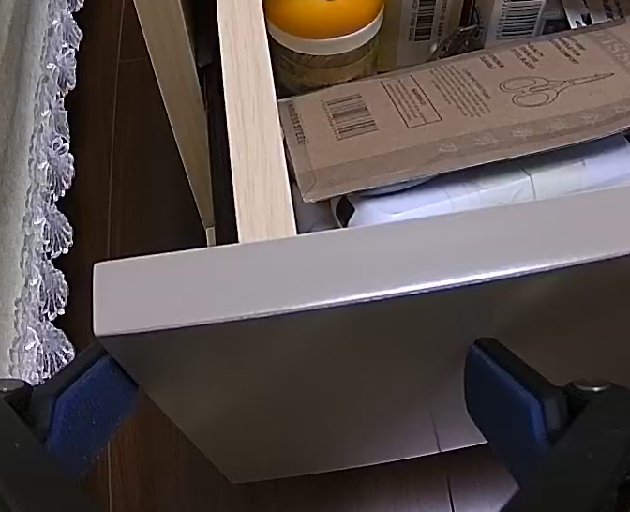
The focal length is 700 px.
Which object, the point at column 262, row 39 or the point at column 600, row 312, has more distance to the camera? Answer: the point at column 262, row 39
how far away is the point at column 376, row 331 from the camera in this shot
I need it in inches. Answer: 5.0in
Looking at this photo, what's the depth of the point at column 249, row 11 (inches)? Answer: 8.8in
